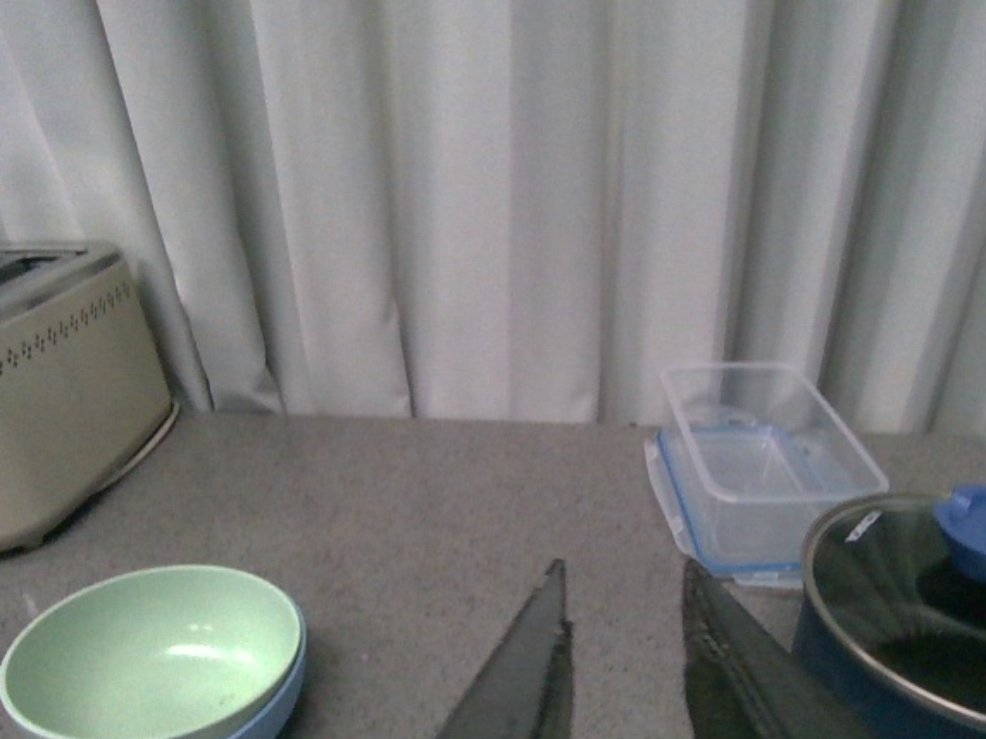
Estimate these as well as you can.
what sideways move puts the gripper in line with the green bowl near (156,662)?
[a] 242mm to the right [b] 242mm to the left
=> [b] 242mm to the left
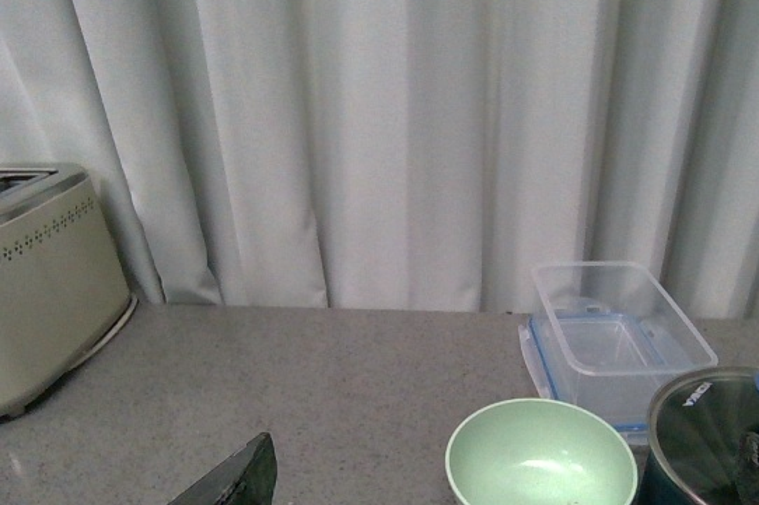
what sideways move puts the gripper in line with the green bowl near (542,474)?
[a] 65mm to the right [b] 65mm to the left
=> [a] 65mm to the right
